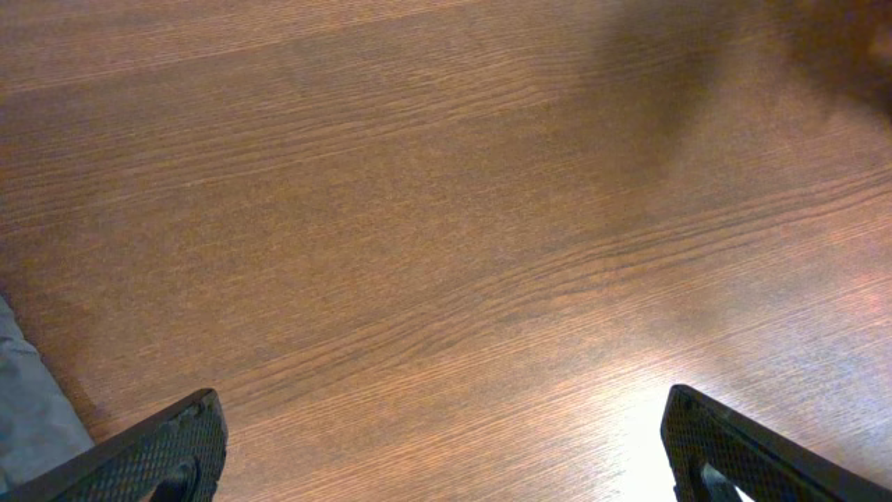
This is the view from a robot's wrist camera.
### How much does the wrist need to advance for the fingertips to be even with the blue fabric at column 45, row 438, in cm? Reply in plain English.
Along the gripper's pointing direction, the blue fabric at column 45, row 438 lies ahead of the fingertips by 13.0 cm.

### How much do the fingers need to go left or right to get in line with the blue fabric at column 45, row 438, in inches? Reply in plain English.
Seen from the wrist camera, the blue fabric at column 45, row 438 is offset from the fingertips by 10.0 in to the left.

